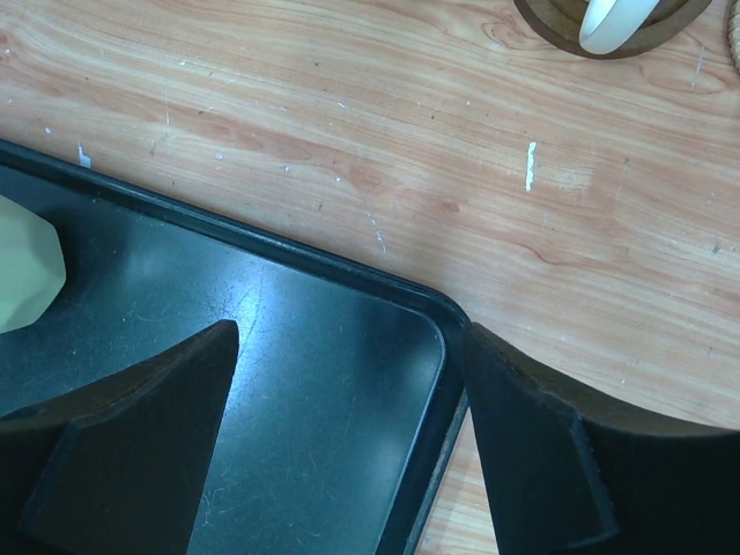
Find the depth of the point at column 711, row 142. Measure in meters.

0.235 m

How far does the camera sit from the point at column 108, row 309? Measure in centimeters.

25.9 cm

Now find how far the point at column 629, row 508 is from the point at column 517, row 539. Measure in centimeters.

4.6 cm

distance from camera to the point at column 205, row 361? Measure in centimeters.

12.1 cm

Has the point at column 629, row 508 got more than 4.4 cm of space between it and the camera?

Yes

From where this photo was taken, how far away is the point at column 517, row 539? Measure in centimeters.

9.6 cm

